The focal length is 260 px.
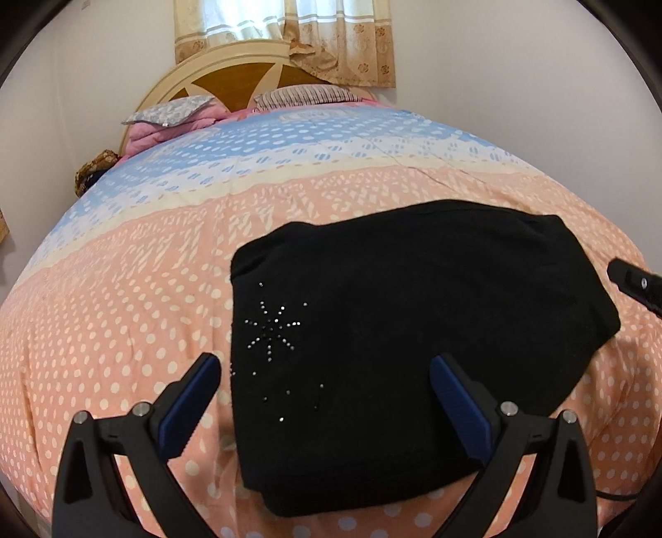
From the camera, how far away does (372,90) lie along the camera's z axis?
4.534 ft

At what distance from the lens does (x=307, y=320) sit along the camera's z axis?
12.2cm

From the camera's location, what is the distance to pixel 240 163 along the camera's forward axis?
0.437 meters

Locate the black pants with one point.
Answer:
(413,310)

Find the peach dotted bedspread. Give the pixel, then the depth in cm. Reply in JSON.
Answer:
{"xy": [124, 330], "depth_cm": 16.7}

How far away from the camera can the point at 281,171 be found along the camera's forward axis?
1.238 feet

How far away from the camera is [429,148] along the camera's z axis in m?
0.479

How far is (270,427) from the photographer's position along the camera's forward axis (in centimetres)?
9.7

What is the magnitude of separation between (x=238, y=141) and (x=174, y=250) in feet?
1.617

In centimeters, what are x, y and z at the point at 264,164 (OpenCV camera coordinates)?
(-10.6, -21.4, 41.4)

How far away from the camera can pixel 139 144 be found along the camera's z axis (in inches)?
34.33

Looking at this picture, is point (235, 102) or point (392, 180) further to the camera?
point (235, 102)

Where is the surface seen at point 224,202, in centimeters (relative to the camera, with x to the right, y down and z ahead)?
(-13.4, -11.0, 31.4)

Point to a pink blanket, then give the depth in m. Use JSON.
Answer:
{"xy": [166, 135], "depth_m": 0.893}

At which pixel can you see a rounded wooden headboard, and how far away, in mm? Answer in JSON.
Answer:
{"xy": [244, 79], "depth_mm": 1149}

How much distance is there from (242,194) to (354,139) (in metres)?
0.331

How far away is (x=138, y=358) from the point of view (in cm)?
14.9

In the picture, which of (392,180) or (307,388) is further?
(392,180)

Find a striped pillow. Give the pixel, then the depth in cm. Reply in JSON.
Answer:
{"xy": [306, 93], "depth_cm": 114.7}

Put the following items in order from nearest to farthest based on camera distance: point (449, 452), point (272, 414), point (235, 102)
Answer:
point (449, 452), point (272, 414), point (235, 102)

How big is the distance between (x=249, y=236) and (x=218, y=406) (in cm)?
16.8

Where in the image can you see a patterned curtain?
(286, 34)

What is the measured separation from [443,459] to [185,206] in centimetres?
40.2
